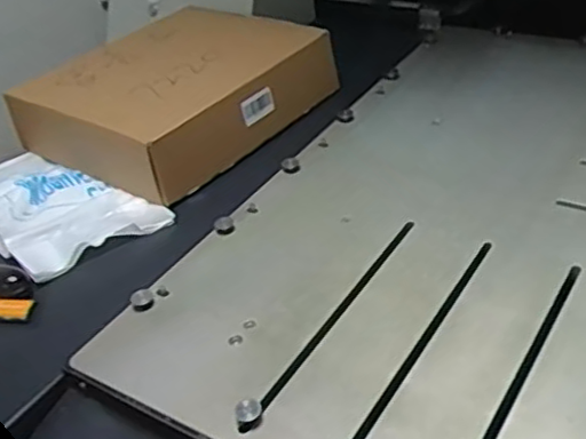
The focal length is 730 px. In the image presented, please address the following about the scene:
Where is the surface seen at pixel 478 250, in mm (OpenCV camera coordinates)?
(169, 29, 660)

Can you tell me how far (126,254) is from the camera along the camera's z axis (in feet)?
2.45

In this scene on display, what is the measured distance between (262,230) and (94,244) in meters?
0.18

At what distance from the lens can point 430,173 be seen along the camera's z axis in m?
0.78

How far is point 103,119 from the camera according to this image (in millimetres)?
817

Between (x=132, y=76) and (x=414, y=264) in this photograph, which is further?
(x=132, y=76)

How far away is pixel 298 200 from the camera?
0.76 meters

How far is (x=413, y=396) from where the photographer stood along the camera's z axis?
0.54 m

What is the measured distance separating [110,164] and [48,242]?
151 millimetres

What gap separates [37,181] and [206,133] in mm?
209

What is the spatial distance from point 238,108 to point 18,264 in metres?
0.30

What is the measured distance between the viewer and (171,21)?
3.467ft

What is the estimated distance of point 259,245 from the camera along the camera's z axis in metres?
0.71

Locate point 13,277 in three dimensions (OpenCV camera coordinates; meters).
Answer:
(-0.269, 0.056, 0.703)

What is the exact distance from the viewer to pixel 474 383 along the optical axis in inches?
21.33

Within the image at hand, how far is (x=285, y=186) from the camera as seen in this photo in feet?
2.61

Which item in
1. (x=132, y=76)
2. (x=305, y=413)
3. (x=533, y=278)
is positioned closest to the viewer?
(x=305, y=413)

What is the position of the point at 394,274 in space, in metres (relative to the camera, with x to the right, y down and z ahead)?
(0.090, 0.049, 0.647)

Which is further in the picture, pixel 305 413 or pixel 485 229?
pixel 485 229

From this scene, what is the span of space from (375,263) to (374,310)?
6.3cm

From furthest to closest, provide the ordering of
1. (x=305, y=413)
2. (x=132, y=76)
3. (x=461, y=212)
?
(x=132, y=76), (x=461, y=212), (x=305, y=413)

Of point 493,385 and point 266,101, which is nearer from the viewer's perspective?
point 493,385

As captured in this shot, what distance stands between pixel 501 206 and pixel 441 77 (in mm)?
289
